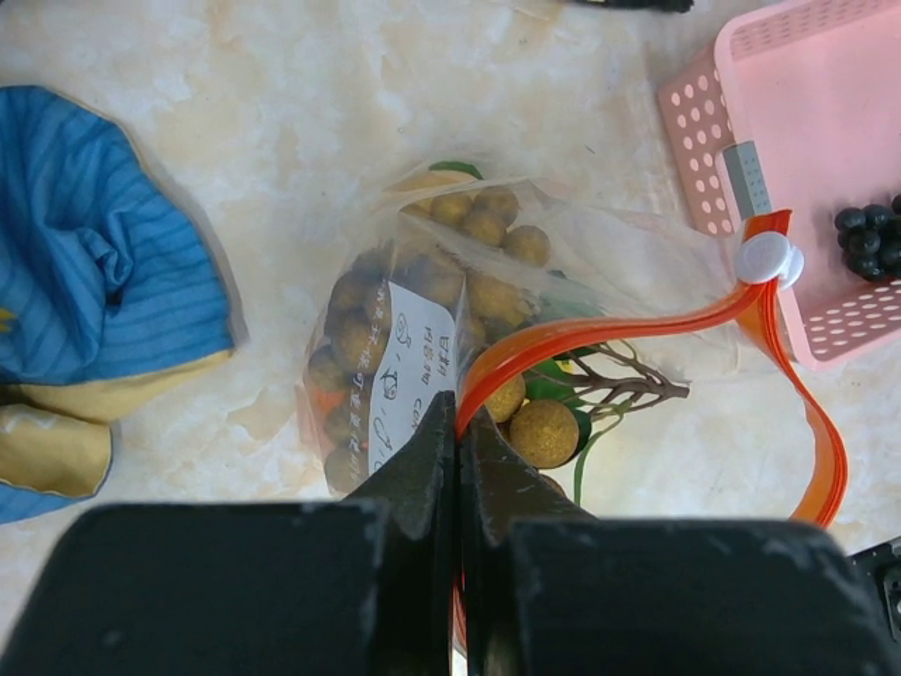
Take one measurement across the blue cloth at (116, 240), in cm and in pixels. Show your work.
Actual size ≈ 14.1 cm
Edge pixels: (116, 126), (116, 376)
Size in pixels = 376 - 126 = 250 px
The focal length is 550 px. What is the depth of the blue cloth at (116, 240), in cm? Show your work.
Depth = focal length × actual size / size in pixels = 550 × 14.1 / 250 = 31.0 cm
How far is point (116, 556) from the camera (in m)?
0.032
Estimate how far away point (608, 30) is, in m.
0.367
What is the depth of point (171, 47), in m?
0.317
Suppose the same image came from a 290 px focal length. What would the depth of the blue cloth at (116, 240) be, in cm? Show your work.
Depth = focal length × actual size / size in pixels = 290 × 14.1 / 250 = 16.4 cm
